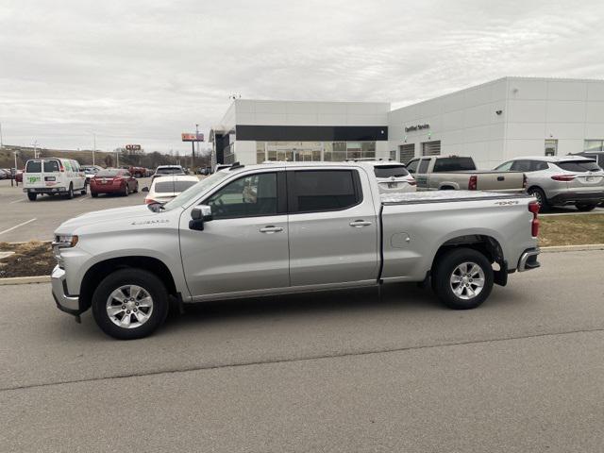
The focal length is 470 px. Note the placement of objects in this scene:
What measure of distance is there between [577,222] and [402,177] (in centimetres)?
451

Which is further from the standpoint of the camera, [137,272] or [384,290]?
[384,290]

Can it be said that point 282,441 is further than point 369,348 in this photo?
No

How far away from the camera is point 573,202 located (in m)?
14.0

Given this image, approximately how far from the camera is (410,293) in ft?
22.0

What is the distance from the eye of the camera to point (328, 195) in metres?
5.58

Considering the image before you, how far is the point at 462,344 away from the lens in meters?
4.79

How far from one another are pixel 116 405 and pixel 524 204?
514cm

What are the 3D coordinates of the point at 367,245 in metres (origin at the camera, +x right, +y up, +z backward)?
(0.77, -0.23, -5.55)

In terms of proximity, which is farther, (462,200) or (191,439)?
(462,200)

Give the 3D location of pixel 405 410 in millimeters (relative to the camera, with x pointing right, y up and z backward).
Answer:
(775, -1377, -3549)

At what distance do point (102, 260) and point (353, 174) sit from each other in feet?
9.80

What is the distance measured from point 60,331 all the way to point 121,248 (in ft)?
4.46

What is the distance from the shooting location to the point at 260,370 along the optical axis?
4285 millimetres

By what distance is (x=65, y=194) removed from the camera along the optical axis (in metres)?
25.9

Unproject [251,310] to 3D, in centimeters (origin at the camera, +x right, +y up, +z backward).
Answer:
(-64, -107, -600)

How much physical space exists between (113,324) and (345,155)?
1635 inches

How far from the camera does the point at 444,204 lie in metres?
5.86

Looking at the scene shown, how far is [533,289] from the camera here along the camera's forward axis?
22.5ft

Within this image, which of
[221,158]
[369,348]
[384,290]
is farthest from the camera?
[221,158]

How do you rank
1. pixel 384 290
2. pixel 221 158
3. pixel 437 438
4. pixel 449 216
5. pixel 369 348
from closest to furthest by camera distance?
pixel 437 438 → pixel 369 348 → pixel 449 216 → pixel 384 290 → pixel 221 158

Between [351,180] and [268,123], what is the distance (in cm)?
3901

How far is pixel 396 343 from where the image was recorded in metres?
4.85
